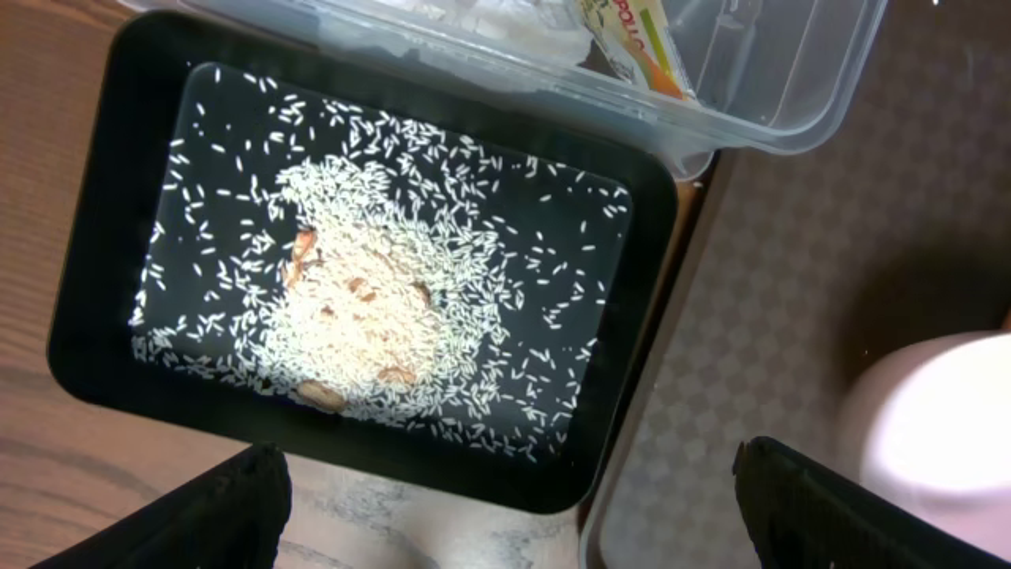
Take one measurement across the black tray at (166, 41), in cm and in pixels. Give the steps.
Real span ≈ 19.7 cm
Edges: (315, 458), (409, 81)
Span in pixels = √((409 − 315)² + (458 − 81)²) = 389 px
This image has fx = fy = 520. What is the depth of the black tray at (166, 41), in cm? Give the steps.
Distance = focal length × real span ÷ span in pixels = 520 × 19.7 ÷ 389 = 26.3 cm
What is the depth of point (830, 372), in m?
0.30
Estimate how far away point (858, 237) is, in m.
0.29
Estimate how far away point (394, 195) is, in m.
0.28
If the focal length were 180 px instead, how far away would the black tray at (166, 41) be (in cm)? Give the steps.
Distance = focal length × real span ÷ span in pixels = 180 × 19.7 ÷ 389 = 9.1 cm
